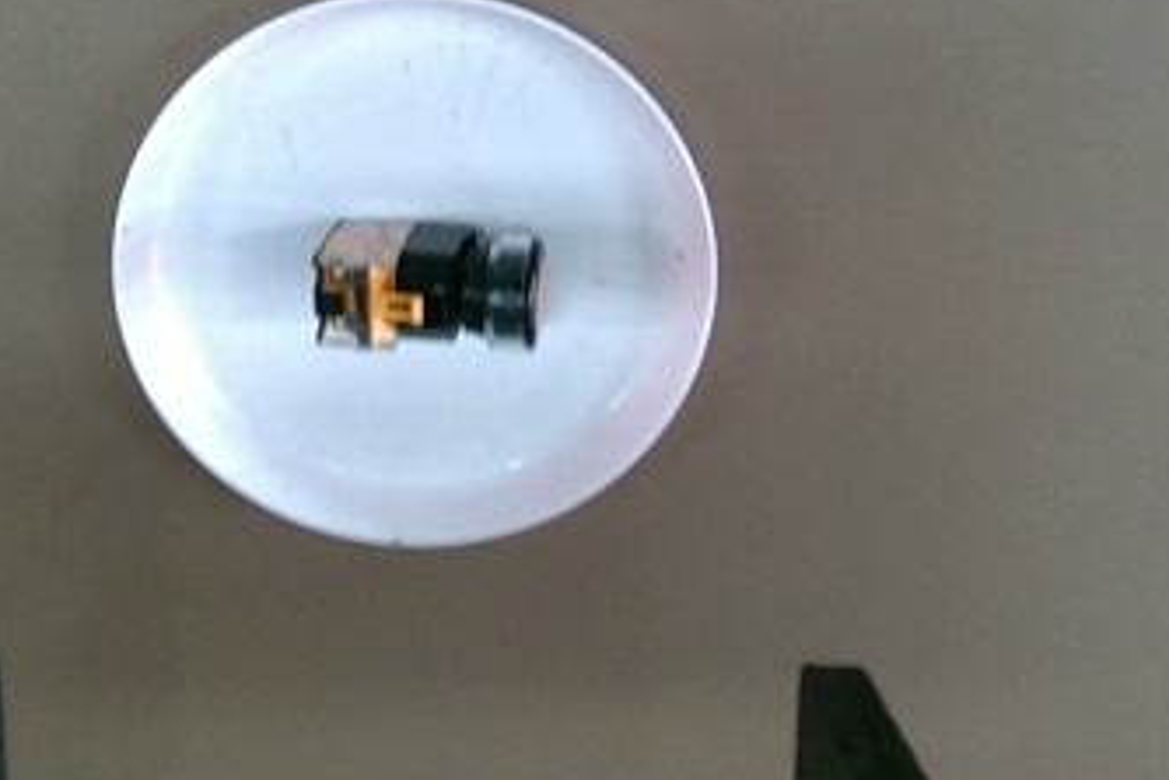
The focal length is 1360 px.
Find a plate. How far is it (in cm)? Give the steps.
Location: (390, 103)
Edges: (113, 267), (715, 267)
Apparent size = 715 - 113 = 602 px
Real size ~ 18.6 cm
Distance from the camera = focal length * real size / apparent size = 1360 * 18.6 / 602 = 42.0 cm
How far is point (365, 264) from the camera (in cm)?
39.5
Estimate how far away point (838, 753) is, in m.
0.129
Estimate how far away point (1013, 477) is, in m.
0.462
